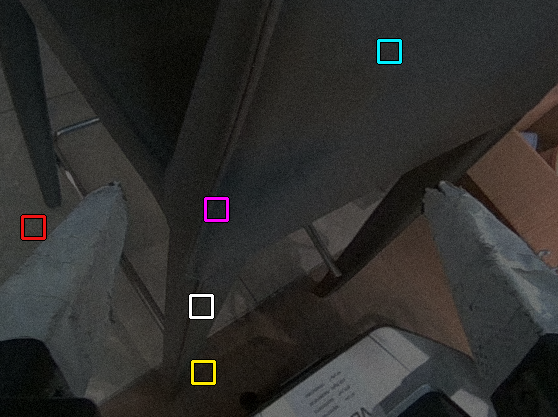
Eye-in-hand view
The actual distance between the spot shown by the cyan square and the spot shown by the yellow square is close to 0.679 m.
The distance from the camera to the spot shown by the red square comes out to 0.739 m.
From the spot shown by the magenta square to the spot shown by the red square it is 0.695 m.
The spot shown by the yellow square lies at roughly 0.719 m from the camera.
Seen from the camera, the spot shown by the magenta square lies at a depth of 0.189 m.
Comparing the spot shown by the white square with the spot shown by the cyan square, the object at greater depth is the spot shown by the white square.
